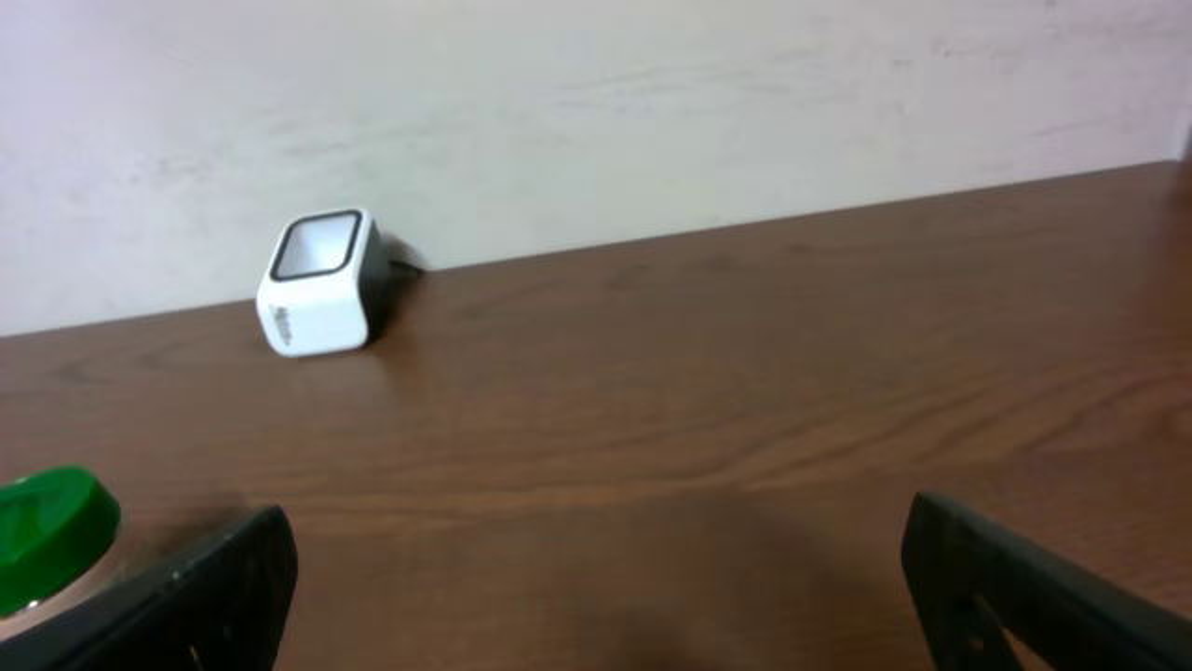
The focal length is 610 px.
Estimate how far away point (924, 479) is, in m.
0.294
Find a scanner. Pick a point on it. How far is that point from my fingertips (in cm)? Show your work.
Where the fingertips would meet: pixel (589, 555), depth ≈ 9.5 cm
Scanner: pixel (321, 280), depth ≈ 48.1 cm
Ahead = object depth − fingertip depth = 48.1 − 9.5 = 38.6 cm
Right of the fingertips ≈ -21.5 cm
Down from the fingertips ≈ -7.7 cm
Distance = √(ahead² + right² + down²) = √(38.6² + (-21.5)² + (-7.7)²) = 44.8 cm
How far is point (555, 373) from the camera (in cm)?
42.6
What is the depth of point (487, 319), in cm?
51.0
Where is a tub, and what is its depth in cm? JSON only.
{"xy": [47, 522], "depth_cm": 24.8}
